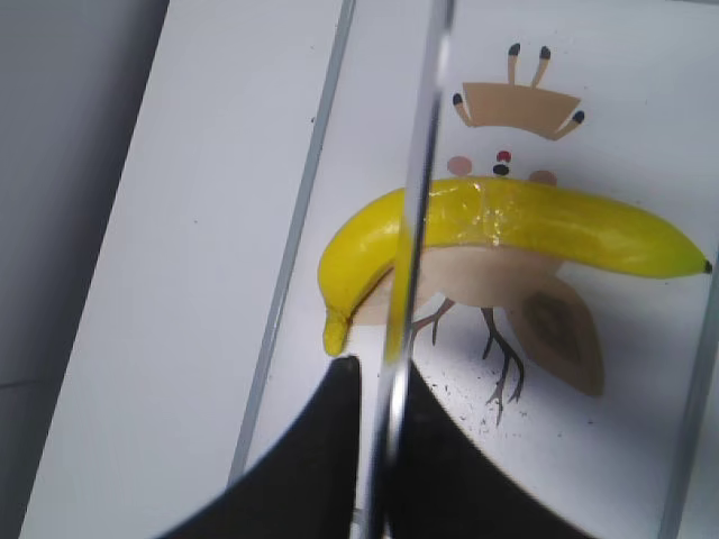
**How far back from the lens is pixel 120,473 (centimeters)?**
33.9

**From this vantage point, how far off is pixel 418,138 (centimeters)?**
29.4

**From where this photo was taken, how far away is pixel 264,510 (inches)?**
2.6

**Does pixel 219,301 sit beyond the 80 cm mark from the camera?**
Nope.

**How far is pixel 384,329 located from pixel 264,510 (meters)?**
0.231

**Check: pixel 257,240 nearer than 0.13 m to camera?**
Nope.

